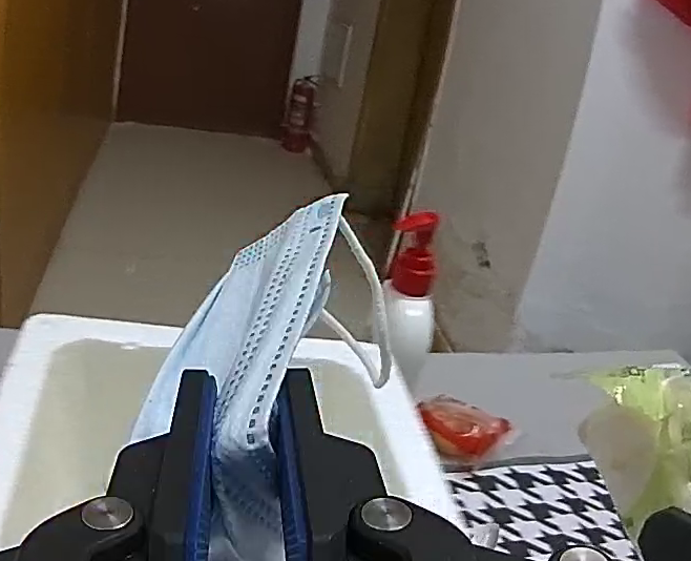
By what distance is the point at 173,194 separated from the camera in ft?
9.283

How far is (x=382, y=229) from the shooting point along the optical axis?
112.34 inches

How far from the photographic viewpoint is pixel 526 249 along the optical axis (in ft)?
5.189

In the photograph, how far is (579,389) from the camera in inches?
24.94

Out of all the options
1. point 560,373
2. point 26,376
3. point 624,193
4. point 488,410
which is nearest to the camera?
point 26,376

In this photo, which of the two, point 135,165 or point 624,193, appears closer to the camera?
point 624,193

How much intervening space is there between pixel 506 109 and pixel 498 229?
0.328 m

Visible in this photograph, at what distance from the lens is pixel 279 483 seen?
9.9cm

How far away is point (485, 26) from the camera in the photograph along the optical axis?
71.56 inches

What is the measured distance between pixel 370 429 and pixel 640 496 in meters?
0.134

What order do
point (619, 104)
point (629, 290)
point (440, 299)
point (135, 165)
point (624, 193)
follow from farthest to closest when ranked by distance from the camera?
point (135, 165)
point (440, 299)
point (629, 290)
point (624, 193)
point (619, 104)

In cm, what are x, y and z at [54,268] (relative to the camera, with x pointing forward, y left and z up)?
(205.0, 99.0, 3.0)

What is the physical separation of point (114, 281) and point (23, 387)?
195.8cm

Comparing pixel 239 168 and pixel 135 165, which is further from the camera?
pixel 239 168

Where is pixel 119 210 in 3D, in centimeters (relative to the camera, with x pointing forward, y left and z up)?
(258.1, 94.5, 28.7)

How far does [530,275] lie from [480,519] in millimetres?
1182

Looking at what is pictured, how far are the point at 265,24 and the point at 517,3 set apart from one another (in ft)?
7.587

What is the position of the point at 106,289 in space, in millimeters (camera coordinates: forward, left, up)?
(2014, 777, -37)

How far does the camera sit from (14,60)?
4.128 ft

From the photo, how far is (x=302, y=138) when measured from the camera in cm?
373.5

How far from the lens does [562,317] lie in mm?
1650

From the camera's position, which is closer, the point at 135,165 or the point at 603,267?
the point at 603,267

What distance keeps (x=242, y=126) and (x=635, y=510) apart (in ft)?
12.770
